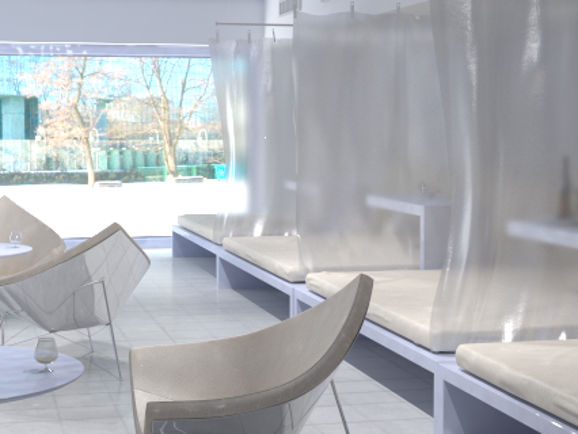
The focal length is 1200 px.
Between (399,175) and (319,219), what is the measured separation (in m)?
0.54

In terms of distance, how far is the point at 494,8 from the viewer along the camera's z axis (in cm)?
468

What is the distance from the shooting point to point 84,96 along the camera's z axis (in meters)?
13.2

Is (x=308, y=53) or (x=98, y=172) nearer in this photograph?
(x=308, y=53)

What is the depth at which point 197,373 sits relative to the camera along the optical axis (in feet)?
13.2

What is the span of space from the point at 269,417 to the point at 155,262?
7.40 meters

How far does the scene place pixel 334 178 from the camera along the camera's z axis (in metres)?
6.87

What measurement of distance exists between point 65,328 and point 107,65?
7684mm

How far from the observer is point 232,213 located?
896cm

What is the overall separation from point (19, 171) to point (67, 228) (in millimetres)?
814

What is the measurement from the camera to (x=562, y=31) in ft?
15.5

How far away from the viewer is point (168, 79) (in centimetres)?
1338

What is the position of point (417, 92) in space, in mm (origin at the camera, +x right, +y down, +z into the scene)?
(735, -715, 6924)

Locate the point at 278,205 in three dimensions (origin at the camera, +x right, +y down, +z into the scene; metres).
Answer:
(-0.08, -0.09, 9.06)

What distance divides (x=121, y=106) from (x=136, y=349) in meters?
9.45

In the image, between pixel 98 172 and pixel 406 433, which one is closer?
pixel 406 433

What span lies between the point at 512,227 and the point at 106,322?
226cm

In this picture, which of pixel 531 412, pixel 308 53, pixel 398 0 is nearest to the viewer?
pixel 531 412

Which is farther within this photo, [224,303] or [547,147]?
[224,303]

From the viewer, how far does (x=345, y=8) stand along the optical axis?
920 centimetres

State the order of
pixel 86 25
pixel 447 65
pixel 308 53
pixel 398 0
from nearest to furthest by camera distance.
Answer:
pixel 447 65
pixel 308 53
pixel 398 0
pixel 86 25

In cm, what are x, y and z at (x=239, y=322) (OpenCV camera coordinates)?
(-31, 65, 747)

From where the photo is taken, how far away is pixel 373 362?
6.23 m
